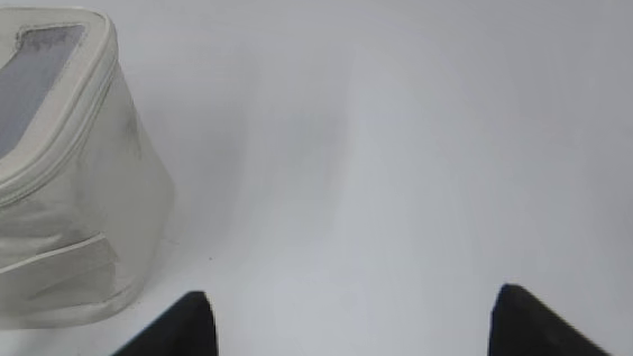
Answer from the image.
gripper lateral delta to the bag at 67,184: 5.5 inches to the left
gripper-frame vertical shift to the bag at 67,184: 1.0 inches down
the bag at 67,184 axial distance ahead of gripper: 6.3 inches
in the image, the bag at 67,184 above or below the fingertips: above
